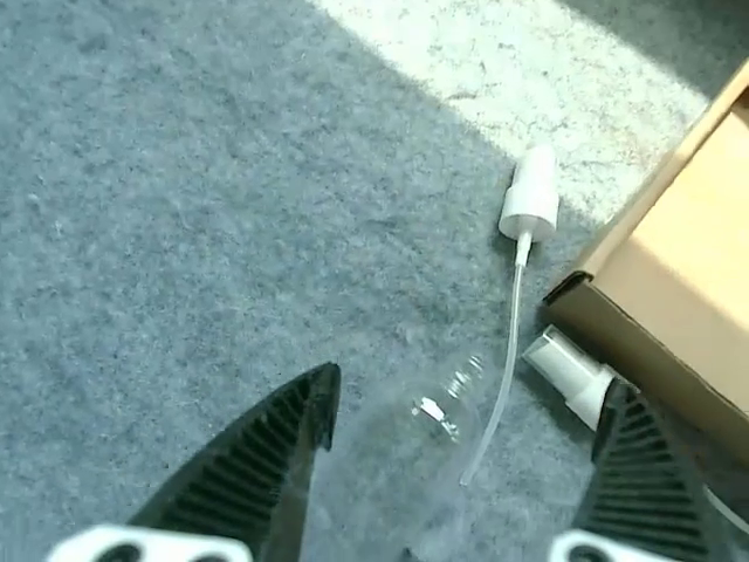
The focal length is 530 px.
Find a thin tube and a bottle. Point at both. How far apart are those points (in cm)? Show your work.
Thin tube: at (510, 360), depth ≈ 21.3 cm
Bottle: at (393, 463), depth ≈ 20.1 cm
Difference across the image ≈ 6.0 cm
Depth difference = 21.3 − 20.1 = 1.2 cm
Straight-line distance = √(difference across the image² + depth difference²) = √(6.0² + 1.2²) = 6.1 cm
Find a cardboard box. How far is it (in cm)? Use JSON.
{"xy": [653, 297], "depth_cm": 22.1}
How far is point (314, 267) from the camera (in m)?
0.223
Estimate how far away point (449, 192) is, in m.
0.235
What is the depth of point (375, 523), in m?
0.194
